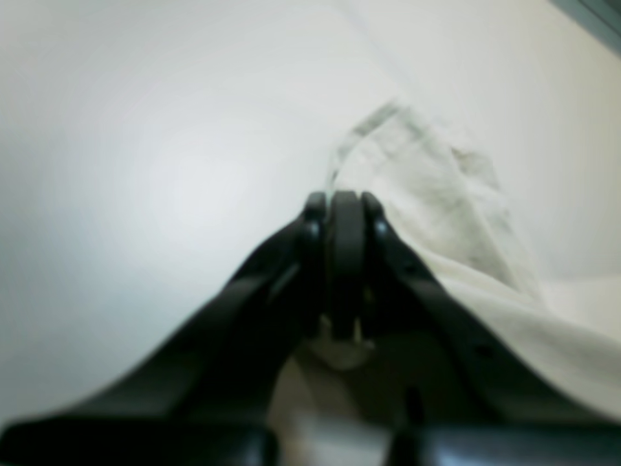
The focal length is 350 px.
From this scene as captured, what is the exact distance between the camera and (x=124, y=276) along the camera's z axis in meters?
0.158

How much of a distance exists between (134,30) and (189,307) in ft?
0.528

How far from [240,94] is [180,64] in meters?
0.036

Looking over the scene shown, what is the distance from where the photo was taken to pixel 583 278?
258mm

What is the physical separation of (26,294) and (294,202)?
4.86 inches

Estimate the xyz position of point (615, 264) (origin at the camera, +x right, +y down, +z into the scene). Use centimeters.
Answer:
(26.0, 2.7, 28.0)

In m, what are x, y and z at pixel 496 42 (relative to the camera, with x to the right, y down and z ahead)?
(0.190, -0.195, 0.346)

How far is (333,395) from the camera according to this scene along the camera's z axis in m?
0.165

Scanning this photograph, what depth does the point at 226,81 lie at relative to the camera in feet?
0.703

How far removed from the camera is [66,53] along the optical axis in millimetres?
187

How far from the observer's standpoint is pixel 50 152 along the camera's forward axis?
16.7 cm

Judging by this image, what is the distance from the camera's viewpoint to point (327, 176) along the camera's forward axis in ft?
0.692

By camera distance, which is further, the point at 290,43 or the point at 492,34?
the point at 492,34

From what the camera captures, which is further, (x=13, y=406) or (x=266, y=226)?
(x=266, y=226)

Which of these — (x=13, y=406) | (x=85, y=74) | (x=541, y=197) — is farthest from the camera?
(x=541, y=197)

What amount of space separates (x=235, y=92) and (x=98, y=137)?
0.256 feet

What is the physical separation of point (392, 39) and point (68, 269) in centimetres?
27.8

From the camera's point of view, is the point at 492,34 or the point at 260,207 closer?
the point at 260,207

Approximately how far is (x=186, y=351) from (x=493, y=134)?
30.2 centimetres

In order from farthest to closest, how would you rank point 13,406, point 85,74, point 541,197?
point 541,197, point 85,74, point 13,406

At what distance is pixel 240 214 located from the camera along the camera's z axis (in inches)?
7.31

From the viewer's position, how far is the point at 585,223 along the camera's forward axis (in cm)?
28.6

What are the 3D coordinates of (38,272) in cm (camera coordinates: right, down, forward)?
(-10.9, 1.6, 14.8)
